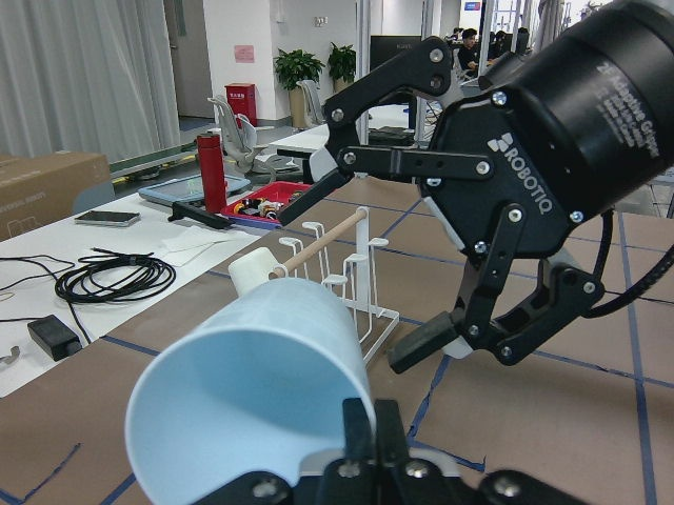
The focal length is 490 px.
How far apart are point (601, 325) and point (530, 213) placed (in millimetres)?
648

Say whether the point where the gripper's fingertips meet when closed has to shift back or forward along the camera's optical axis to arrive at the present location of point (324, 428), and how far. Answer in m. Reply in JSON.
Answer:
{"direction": "forward", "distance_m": 0.039}

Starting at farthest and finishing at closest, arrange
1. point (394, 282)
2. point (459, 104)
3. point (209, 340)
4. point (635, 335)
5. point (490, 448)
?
point (394, 282) → point (635, 335) → point (490, 448) → point (459, 104) → point (209, 340)

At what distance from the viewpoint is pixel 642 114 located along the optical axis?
186mm

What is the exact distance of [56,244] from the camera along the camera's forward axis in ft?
3.992

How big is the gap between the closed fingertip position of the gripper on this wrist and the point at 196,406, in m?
0.066

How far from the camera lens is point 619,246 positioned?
1.032 metres

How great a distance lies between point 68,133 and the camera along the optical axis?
11.990ft

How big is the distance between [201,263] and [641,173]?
1.023 metres

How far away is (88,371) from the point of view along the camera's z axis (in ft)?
2.144

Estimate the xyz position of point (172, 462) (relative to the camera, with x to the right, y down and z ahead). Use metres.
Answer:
(-0.054, 0.067, 0.156)

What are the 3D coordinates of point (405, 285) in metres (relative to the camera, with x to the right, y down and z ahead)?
(0.119, 0.056, 0.876)

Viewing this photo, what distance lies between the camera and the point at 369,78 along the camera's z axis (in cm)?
20.9

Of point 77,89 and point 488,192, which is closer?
point 488,192

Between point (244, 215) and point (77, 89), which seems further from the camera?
point (77, 89)

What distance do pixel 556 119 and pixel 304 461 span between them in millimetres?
156

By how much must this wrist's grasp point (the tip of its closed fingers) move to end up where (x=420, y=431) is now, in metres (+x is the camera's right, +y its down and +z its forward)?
(0.081, 0.146, 0.401)

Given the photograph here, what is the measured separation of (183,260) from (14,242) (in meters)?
0.472

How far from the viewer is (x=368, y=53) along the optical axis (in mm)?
1326

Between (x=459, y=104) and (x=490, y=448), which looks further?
(x=490, y=448)

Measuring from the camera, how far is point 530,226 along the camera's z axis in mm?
217

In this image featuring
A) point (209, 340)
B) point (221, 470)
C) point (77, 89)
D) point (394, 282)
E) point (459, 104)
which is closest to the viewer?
point (221, 470)

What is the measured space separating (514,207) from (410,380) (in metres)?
0.469

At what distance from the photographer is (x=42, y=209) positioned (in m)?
2.732

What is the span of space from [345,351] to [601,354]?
66.8 centimetres

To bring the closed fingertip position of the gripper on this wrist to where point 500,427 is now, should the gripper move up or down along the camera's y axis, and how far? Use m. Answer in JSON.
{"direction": "down", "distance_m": 0.144}

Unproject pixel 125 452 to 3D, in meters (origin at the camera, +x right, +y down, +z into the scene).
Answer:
(-0.232, 0.216, 0.529)
